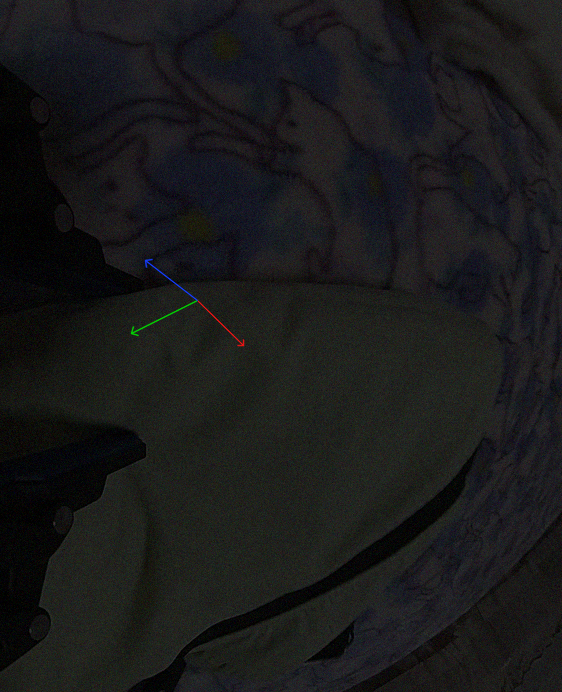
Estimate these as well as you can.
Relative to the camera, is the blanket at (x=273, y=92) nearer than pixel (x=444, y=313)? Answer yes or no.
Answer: Yes.
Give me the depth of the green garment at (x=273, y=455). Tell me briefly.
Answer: About 0.123 meters from the camera.
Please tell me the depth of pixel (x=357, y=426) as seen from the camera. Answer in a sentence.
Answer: Its depth is about 0.132 meters.
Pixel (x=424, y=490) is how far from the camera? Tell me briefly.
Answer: Close to 0.156 meters.
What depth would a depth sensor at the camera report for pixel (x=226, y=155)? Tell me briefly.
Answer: Approximately 0.128 meters.
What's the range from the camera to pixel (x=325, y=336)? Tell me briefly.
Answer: 0.120 meters or so.
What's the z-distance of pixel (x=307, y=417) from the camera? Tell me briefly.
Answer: About 0.123 meters from the camera.
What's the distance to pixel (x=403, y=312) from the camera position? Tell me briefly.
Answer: Depth: 0.136 meters.
